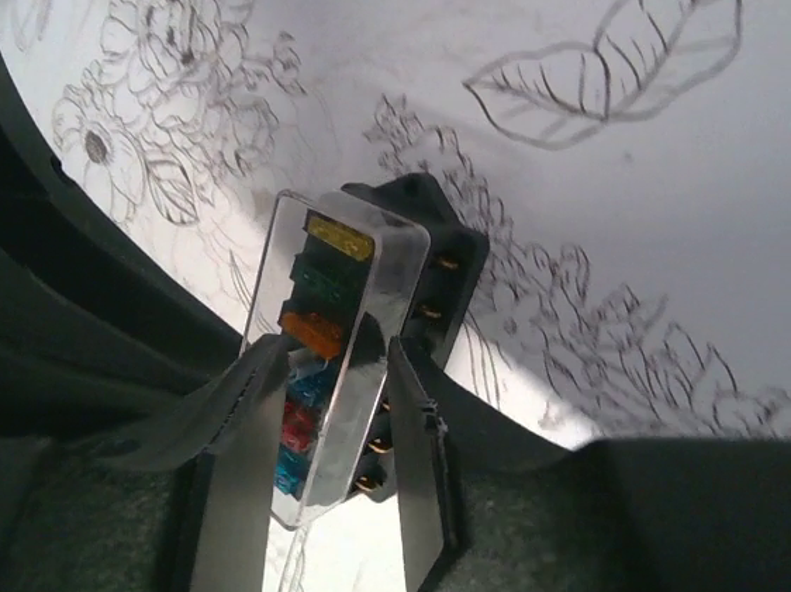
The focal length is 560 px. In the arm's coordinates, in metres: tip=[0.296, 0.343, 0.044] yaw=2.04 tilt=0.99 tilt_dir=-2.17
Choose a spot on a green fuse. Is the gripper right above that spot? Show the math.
Green fuse: at (314, 279)
Spot straight below the gripper: (323, 348)
Error right in the image ≈ -0.003 m
Error up in the image ≈ 0.018 m
Image right, in the arm's axes = (cos(yaw), sin(yaw)) = (cos(2.04), sin(2.04)) = (-0.452, 0.892)
Image up, in the arm's axes = (-sin(yaw), cos(yaw)) = (-0.892, -0.452)
Move = error right × image right + error up × image up = -0.003 × (-0.452, 0.892) + 0.018 × (-0.892, -0.452) = (-0.015, -0.011) m
New position = tip + move = (0.296, 0.343) + (-0.015, -0.011) = (0.281, 0.332) m
Length of the move = √((-0.015)² + (-0.011)²) = 0.019 m
Lined up (within 0.02 m)? 0.019 < 0.02, so yes
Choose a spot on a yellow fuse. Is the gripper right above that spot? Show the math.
Yellow fuse: at (355, 243)
Spot straight below the gripper: (323, 348)
Error right in the image ≈ 0.012 m
Error up in the image ≈ 0.028 m
Image right, in the arm's axes = (cos(yaw), sin(yaw)) = (cos(2.04), sin(2.04)) = (-0.452, 0.892)
Image up, in the arm's axes = (-sin(yaw), cos(yaw)) = (-0.892, -0.452)
Move = error right × image right + error up × image up = 0.012 × (-0.452, 0.892) + 0.028 × (-0.892, -0.452) = (-0.030, -0.002) m
New position = tip + move = (0.296, 0.343) + (-0.030, -0.002) = (0.266, 0.341) m
Length of the move = √((-0.030)² + (-0.002)²) = 0.030 m
Lined up (within 0.02 m)? 0.030 ≥ 0.02, so no
